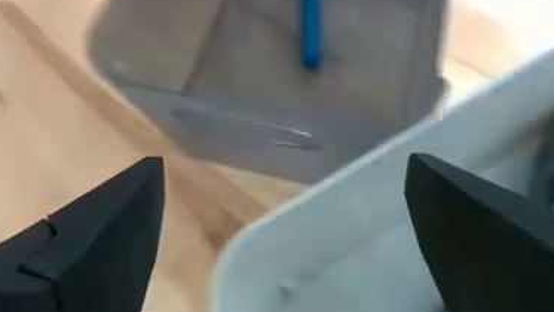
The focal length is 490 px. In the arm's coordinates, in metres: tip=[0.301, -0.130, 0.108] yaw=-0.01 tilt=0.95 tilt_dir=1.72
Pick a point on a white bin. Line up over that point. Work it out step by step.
White bin: pixel (327, 300)
Going straight down, the gripper lands at: (333, 289)
Offset right in the picture: about -0.003 m
Offset up in the picture: about -0.005 m
Picture right, in the arm's axes = (cos(yaw), sin(yaw)) = (cos(-0.01), sin(-0.01)) = (1.000, -0.010)
Picture up, in the arm's axes = (-sin(yaw), cos(yaw)) = (0.010, 1.000)
Move = offset right * picture right + offset up * picture up = -0.003 * (1.000, -0.010) + (-0.005) * (0.010, 1.000) = (-0.003, -0.005) m
Goal = tip + move = (0.301, -0.130) + (-0.003, -0.005) = (0.298, -0.135) m
Distance to move = sqrt((-0.003)^2 + (-0.005)^2) = 0.006 m
Already lined up (within 0.02 m)? 0.006 < 0.02, so yes
